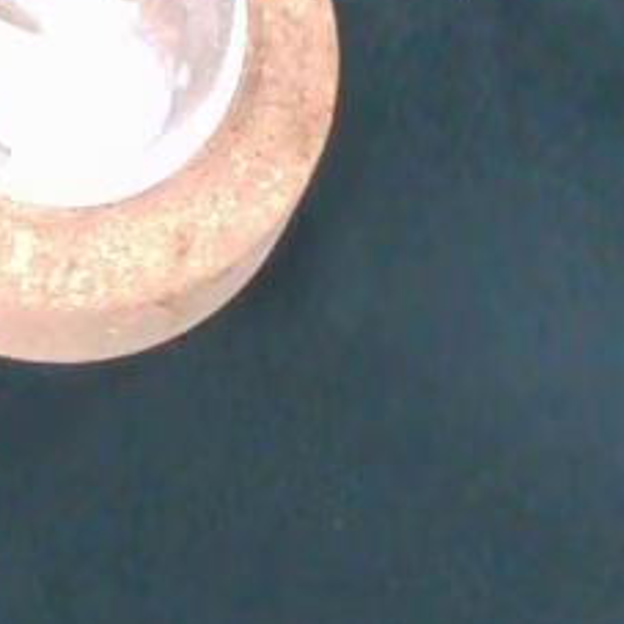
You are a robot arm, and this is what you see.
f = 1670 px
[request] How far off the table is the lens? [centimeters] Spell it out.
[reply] twenty-five centimetres
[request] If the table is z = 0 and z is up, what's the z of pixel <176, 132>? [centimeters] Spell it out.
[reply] three centimetres
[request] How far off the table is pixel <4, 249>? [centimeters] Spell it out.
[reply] three centimetres
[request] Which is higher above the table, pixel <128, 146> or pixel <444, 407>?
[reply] pixel <128, 146>
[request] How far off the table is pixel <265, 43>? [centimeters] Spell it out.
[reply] three centimetres
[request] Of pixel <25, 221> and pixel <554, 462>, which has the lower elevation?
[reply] pixel <554, 462>
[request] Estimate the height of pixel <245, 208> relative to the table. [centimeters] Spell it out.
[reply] three centimetres
